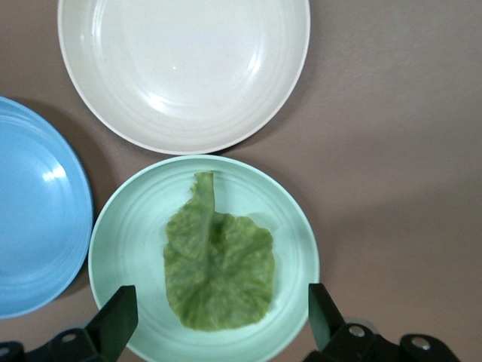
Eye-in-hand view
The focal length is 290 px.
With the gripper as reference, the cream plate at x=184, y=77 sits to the left.
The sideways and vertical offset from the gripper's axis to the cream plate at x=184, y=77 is 3.8 cm to the left and 13.9 cm up.
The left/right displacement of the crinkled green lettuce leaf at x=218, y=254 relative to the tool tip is 0.9 cm to the left.
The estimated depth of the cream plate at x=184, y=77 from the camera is 24.8 cm.
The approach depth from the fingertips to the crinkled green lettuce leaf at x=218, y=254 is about 9.1 cm.
